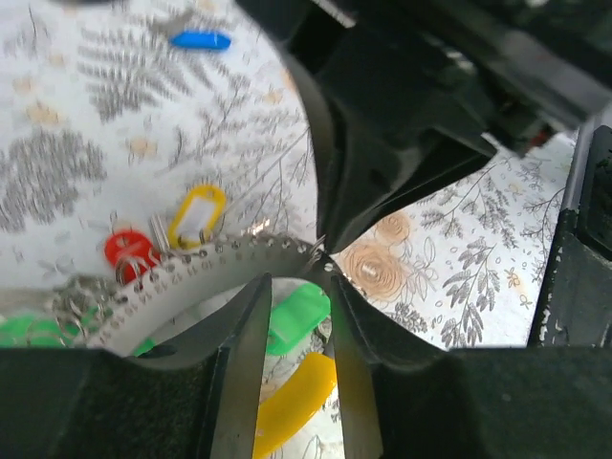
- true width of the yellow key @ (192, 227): 2.3 cm
